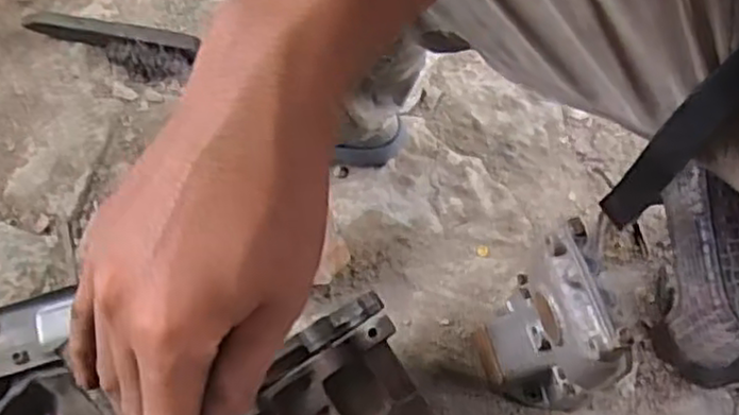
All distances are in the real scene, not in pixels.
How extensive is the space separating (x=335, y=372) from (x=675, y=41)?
358 millimetres

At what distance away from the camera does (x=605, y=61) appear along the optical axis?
43.2cm

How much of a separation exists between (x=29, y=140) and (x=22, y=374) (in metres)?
0.30

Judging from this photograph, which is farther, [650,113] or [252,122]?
[650,113]

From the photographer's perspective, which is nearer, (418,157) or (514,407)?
(514,407)

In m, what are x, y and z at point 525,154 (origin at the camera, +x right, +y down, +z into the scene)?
(0.183, -0.062, 0.875)

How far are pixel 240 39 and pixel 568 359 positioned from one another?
1.554 feet

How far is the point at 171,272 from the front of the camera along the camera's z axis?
9.18 inches

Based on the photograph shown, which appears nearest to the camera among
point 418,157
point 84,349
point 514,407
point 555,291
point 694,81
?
point 84,349

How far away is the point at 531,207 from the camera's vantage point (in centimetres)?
86.5

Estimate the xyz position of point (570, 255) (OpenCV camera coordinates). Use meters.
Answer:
(0.163, 0.039, 0.601)

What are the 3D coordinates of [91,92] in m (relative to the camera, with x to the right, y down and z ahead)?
(-0.344, -0.142, 0.968)

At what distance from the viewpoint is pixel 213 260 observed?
0.23m

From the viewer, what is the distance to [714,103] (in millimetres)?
404

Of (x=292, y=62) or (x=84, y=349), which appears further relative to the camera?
(x=84, y=349)

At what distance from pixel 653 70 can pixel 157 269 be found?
31.1cm

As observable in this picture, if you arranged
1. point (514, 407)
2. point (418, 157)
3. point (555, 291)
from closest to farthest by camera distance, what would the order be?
point (555, 291)
point (514, 407)
point (418, 157)

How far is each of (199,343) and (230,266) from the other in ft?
0.09

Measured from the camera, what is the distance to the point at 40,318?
0.81 metres

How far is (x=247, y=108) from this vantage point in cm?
24.2

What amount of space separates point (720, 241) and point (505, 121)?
40.5 centimetres

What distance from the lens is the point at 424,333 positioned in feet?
2.63

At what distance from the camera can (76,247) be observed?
89.2cm
